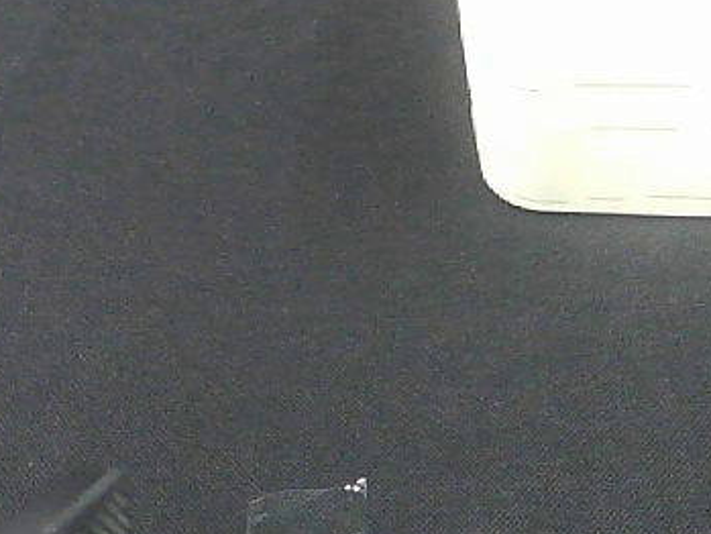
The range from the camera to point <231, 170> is 49.7 centimetres.
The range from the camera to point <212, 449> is 39.8 centimetres.
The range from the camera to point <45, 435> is 41.2 centimetres.
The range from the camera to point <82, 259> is 46.9 centimetres.
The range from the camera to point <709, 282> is 42.4 centimetres.
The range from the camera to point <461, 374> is 40.8 centimetres.
